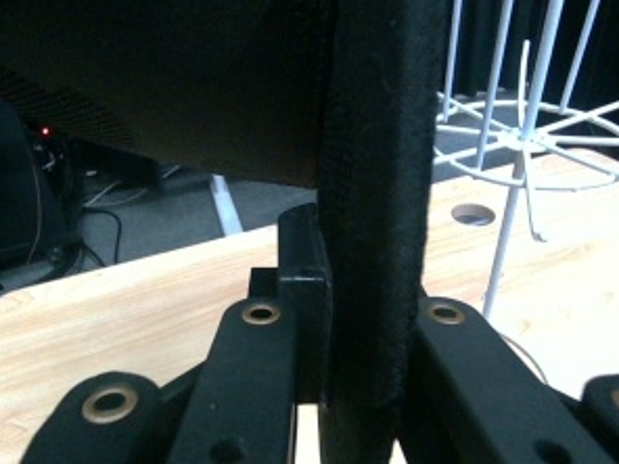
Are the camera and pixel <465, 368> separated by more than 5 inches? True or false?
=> False.
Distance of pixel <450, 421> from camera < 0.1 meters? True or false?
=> True.
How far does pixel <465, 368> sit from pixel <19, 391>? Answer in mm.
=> distance from pixel <19, 391> to pixel <465, 368> is roughly 423 millimeters
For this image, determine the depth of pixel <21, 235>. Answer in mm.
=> Pixel <21, 235> is at a depth of 1278 millimeters.
